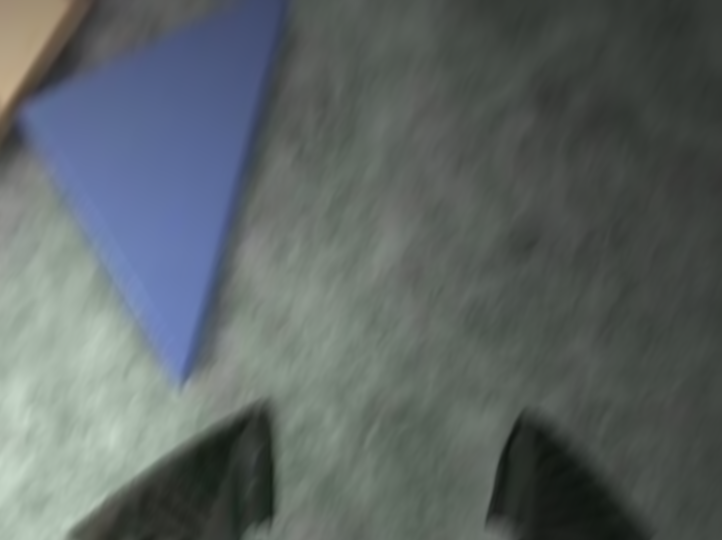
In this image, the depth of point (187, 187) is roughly 0.114m.
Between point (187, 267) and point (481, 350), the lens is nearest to point (187, 267).
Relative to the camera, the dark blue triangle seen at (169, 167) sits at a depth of 0.114m.
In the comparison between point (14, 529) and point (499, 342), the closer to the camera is point (14, 529).
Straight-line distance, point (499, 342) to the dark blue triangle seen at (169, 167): 0.066m.
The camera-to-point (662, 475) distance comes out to 0.148m.
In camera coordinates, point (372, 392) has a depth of 0.133m.
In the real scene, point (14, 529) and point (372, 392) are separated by 0.063m, point to point.
